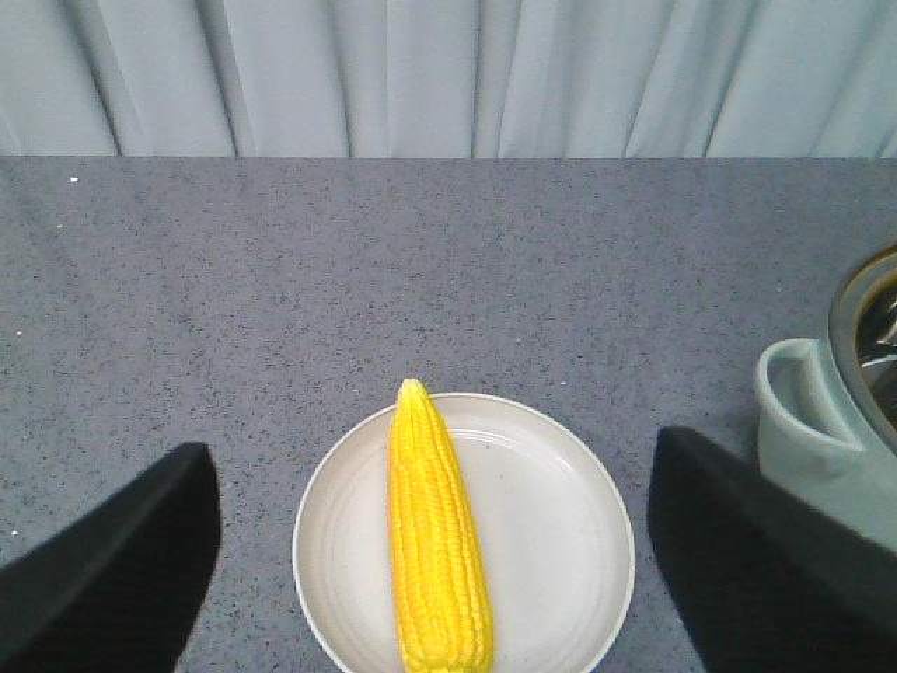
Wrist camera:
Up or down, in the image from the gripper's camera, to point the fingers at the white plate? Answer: Direction: down.
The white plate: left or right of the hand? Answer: Looks like right.
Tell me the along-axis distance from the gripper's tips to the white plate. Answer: 0.259 m ahead.
